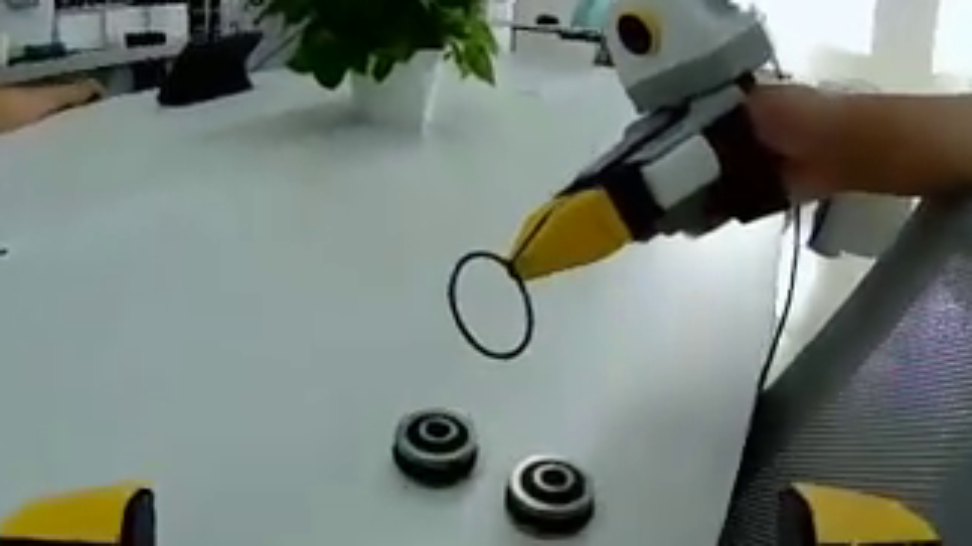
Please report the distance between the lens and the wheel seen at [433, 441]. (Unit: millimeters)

about 299 mm

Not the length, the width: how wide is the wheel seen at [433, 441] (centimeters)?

about 4.1 cm

